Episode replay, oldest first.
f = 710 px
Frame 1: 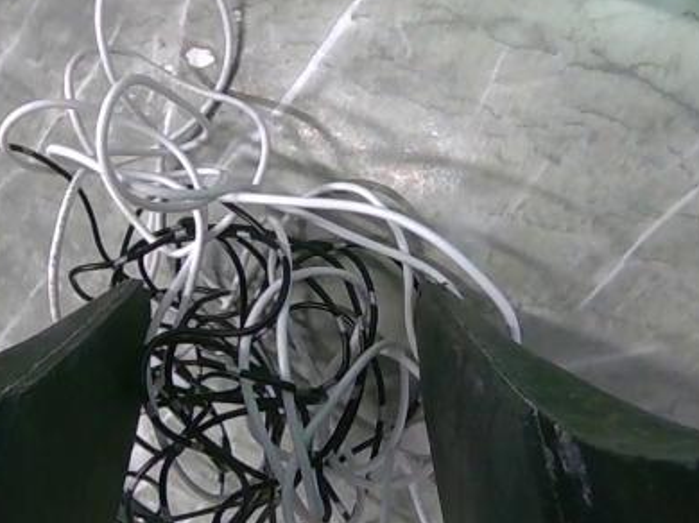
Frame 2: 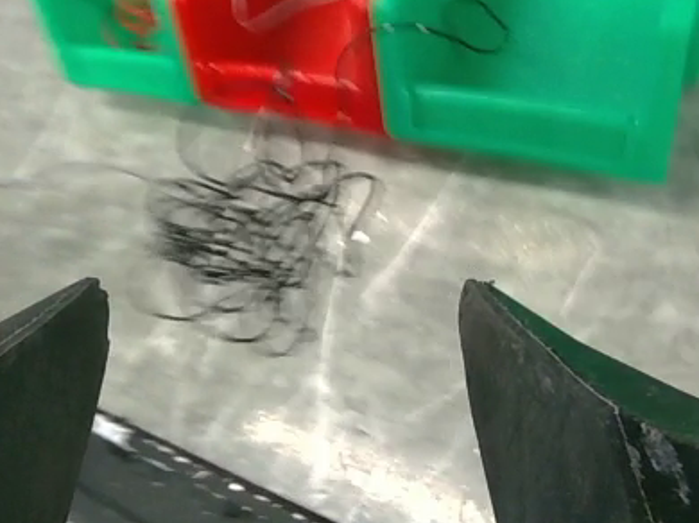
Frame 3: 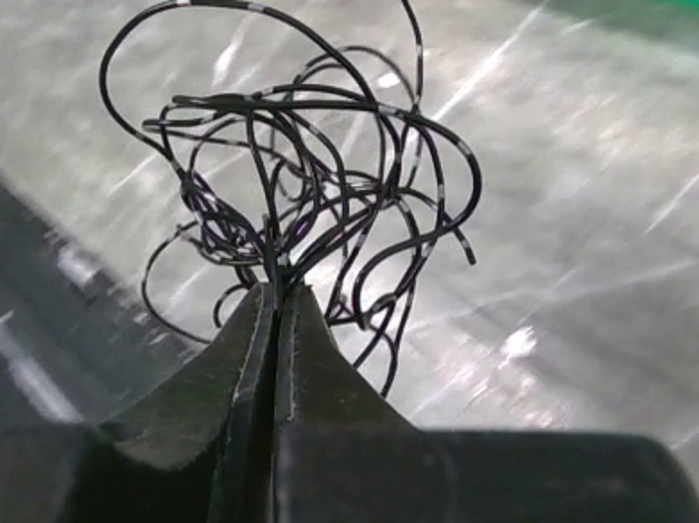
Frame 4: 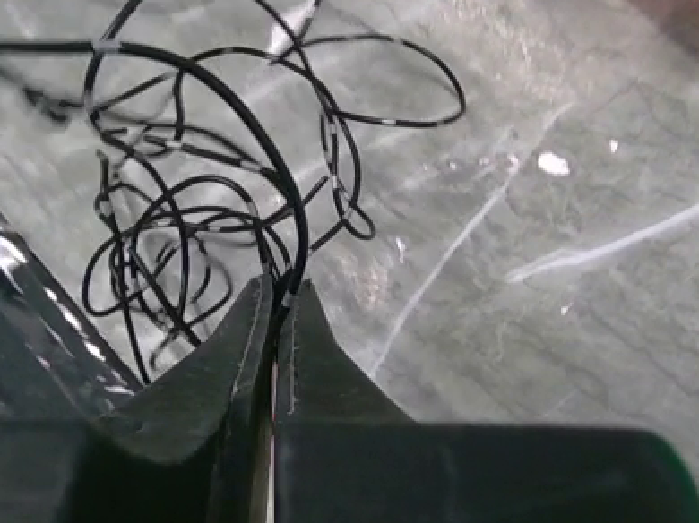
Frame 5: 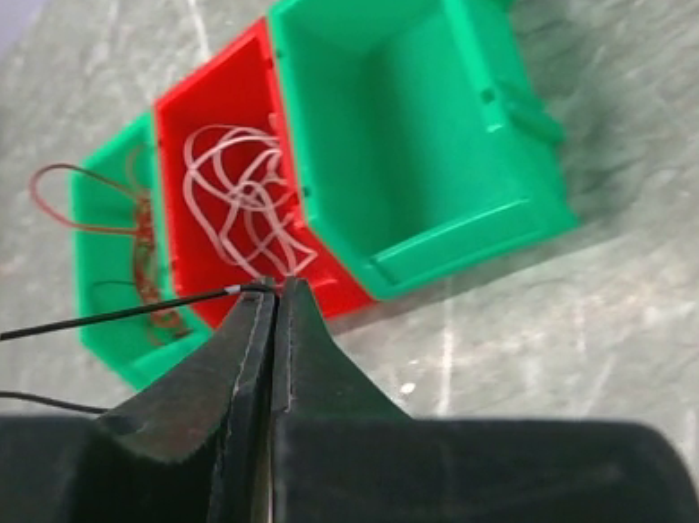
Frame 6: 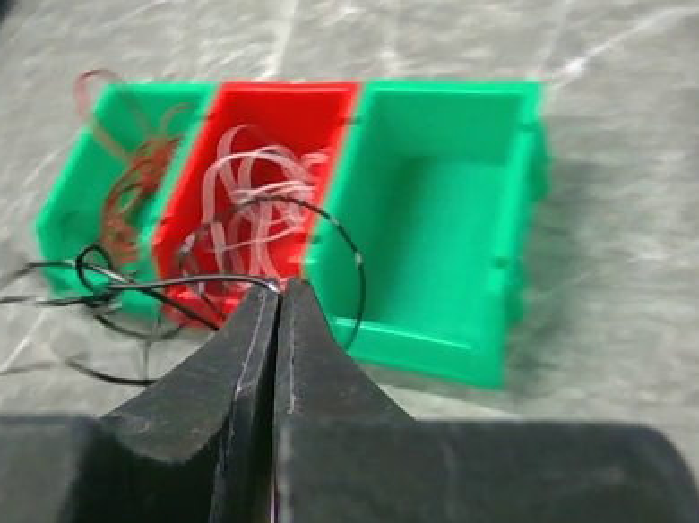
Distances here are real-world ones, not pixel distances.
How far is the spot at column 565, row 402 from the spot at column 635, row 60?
10.0 inches.
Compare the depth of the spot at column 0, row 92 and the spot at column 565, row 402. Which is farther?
The spot at column 0, row 92.
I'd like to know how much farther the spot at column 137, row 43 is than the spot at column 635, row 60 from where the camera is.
8.6 inches.
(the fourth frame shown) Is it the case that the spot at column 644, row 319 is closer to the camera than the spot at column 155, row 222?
Yes.
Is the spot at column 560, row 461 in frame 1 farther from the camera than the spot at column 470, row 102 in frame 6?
No.
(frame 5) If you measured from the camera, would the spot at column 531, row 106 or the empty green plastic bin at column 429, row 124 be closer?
The spot at column 531, row 106.
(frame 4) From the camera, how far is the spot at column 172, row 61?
8.7 inches.
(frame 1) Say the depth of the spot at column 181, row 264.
6.7 inches.
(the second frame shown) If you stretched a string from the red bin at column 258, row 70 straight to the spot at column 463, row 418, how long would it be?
7.7 inches.
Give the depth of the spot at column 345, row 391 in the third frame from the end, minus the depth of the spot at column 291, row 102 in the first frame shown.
-2.9 inches.
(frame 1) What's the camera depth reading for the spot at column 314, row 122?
6.3 inches.
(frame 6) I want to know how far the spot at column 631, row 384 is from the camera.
16.3 inches.
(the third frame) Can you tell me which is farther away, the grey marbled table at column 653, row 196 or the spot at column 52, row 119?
The spot at column 52, row 119.
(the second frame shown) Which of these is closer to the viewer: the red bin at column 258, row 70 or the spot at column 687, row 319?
The spot at column 687, row 319.
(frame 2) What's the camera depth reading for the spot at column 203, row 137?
16.6 inches.
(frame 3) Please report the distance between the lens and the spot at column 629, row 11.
8.6 inches.
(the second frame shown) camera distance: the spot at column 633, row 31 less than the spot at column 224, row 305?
Yes.
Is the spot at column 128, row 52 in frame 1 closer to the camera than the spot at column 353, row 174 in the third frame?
Yes.
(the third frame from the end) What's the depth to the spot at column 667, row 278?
7.1 inches.
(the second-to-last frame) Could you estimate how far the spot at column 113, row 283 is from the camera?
21.4 inches.
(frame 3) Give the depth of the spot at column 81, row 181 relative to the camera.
14.0 inches.
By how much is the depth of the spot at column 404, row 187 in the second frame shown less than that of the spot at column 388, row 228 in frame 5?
2.2 inches.
